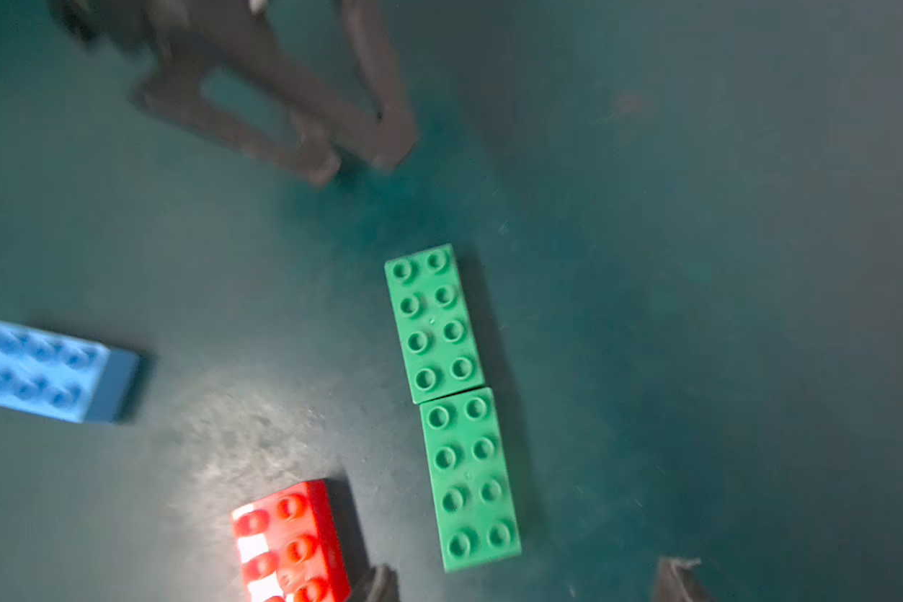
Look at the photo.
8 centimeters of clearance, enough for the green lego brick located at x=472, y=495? Yep
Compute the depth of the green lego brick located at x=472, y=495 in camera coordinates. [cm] 21.1
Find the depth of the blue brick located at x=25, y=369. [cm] 22.1
